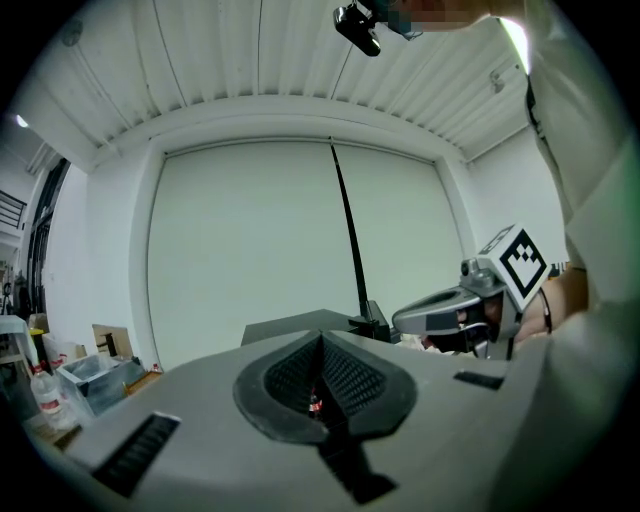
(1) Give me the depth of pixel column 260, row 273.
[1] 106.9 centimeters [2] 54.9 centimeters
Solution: [1]
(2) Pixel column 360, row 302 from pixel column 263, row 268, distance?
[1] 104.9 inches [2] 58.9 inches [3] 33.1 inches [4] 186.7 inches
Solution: [3]
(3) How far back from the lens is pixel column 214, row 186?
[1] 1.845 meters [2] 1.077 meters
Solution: [2]
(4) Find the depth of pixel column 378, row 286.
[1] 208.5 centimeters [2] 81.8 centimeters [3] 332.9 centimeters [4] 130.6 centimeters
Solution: [4]
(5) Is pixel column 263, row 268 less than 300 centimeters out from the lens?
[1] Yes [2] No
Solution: [1]
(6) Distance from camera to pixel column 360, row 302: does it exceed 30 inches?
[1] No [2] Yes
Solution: [2]
